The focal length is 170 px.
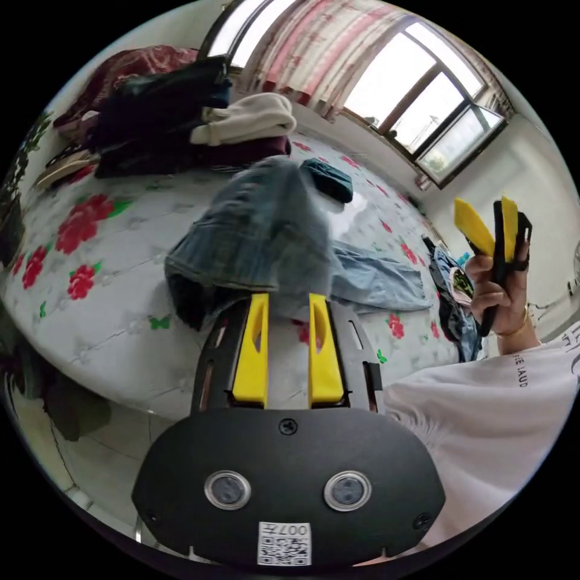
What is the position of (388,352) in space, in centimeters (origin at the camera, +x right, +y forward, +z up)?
(21.9, 33.5, -13.0)

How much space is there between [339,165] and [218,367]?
115.8cm

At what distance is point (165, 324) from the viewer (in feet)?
0.620

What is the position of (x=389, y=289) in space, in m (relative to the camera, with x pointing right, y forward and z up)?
(0.266, 0.417, 0.014)

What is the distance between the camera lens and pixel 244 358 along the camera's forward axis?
0.244ft

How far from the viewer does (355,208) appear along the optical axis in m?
0.588

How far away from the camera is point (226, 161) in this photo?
322mm

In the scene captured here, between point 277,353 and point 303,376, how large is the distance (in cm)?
5.4

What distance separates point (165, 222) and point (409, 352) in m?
0.631

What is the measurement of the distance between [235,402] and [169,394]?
176mm

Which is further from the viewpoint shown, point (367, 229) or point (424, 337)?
point (367, 229)

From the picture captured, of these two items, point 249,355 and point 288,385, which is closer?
point 249,355

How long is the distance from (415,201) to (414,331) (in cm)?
199.3

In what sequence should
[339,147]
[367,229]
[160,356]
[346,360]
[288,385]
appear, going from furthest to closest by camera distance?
[339,147], [367,229], [288,385], [160,356], [346,360]

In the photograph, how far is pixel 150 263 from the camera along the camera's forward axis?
210 millimetres

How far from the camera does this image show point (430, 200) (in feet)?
4.605

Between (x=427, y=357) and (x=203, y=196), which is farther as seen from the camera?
(x=427, y=357)

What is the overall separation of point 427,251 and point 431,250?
0.167 feet

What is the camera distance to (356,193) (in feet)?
2.269

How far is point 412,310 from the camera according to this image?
0.458 metres

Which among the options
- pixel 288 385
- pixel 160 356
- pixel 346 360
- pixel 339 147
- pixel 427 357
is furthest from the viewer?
pixel 339 147

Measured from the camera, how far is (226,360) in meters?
0.072

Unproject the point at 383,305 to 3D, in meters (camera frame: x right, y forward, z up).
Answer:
(0.223, 0.374, -0.025)
